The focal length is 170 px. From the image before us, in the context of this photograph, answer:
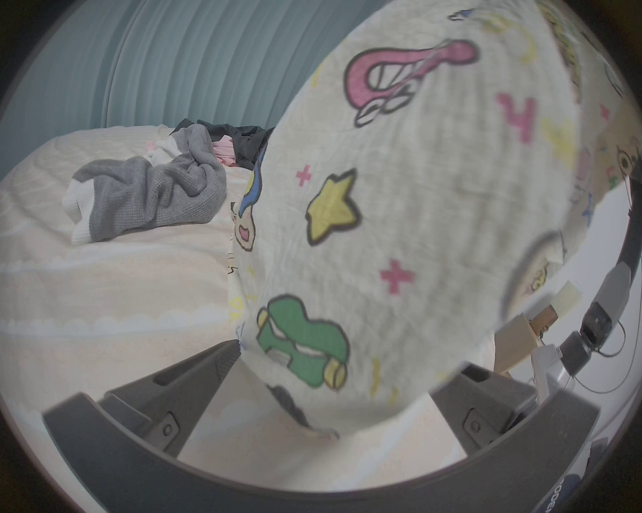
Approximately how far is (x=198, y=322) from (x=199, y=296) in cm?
2.3

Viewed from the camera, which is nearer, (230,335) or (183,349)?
(183,349)

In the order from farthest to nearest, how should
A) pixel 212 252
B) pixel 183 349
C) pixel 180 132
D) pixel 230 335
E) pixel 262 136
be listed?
1. pixel 262 136
2. pixel 180 132
3. pixel 212 252
4. pixel 230 335
5. pixel 183 349

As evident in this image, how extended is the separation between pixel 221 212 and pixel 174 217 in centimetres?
6.9

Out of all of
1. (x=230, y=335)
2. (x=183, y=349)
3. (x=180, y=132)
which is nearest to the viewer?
(x=183, y=349)

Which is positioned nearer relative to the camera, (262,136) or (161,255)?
(161,255)

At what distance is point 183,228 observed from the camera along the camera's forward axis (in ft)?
0.553

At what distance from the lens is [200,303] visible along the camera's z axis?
0.121 metres

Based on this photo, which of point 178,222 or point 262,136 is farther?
point 262,136

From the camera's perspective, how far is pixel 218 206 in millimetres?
223

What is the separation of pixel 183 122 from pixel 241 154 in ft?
0.835

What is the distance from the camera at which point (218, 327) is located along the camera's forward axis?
0.116m

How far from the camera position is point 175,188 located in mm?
163

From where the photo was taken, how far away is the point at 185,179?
0.568 feet

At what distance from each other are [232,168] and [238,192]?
146 mm

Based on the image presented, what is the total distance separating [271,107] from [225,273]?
1516 mm

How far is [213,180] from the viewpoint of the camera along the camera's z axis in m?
0.212

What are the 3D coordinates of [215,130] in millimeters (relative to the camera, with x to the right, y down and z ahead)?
(-281, -338, 357)

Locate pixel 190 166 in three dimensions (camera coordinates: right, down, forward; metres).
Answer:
(-0.220, -0.154, 0.232)

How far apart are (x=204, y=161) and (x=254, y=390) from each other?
0.331 metres

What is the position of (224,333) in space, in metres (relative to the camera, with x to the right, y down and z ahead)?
(-0.073, 0.059, 0.115)

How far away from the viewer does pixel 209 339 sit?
0.107m

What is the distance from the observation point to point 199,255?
0.147 meters
